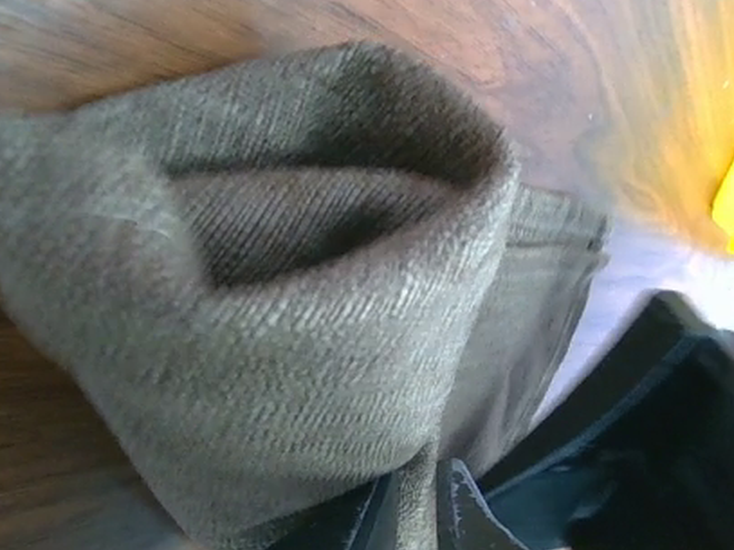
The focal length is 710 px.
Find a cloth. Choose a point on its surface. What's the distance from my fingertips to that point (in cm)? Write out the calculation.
Where the fingertips would meet: pixel (414, 470), depth ≈ 14.8 cm
Cloth: pixel (275, 253), depth ≈ 9.3 cm
Ahead = object depth - fingertip depth = 9.3 - 14.8 = -5.5 cm
Right of the fingertips ≈ -1.6 cm
Down from the fingertips ≈ -3.8 cm
Total distance = √(ahead² + right² + down²) = √((-5.5)² + (-1.6)² + (-3.8)²) = 6.9 cm
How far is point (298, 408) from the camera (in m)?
0.10
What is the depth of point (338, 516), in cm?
10.5
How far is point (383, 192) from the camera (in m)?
0.10
